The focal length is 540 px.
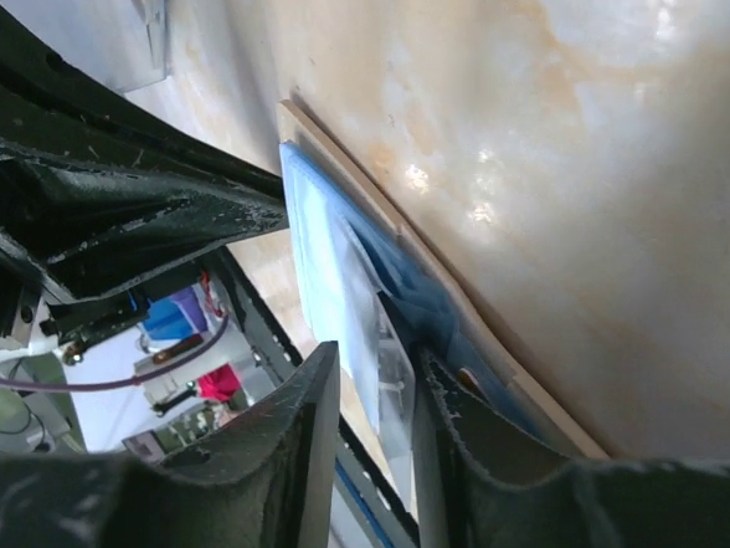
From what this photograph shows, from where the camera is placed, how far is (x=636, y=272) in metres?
0.07

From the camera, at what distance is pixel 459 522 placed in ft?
0.21

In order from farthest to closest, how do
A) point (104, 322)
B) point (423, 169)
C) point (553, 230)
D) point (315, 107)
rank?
point (104, 322) → point (315, 107) → point (423, 169) → point (553, 230)

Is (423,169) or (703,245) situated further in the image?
(423,169)

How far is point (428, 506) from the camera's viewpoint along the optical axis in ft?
0.34

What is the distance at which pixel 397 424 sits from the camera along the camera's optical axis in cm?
15.5

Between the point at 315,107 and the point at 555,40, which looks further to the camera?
the point at 315,107

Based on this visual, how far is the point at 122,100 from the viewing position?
168 mm

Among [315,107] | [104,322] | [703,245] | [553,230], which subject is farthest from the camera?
[104,322]

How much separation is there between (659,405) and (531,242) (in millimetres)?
32

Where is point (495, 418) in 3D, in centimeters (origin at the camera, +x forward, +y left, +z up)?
(9.1, -2.3, -2.5)

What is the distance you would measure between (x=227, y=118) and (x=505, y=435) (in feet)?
0.65

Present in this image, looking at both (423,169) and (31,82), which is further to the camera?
(31,82)

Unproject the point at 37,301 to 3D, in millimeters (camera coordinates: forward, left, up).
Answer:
(183, 109, -9)

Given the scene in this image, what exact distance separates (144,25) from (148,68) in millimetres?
39

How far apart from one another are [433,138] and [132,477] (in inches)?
3.24

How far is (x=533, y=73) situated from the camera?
2.87 inches

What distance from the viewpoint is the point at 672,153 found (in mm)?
60

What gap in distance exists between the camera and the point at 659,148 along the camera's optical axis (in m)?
0.06

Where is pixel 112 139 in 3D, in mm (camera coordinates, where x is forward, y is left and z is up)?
(158, 73, 39)

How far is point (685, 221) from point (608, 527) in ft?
0.15

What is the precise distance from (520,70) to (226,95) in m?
0.17

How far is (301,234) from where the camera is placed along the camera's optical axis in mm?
170
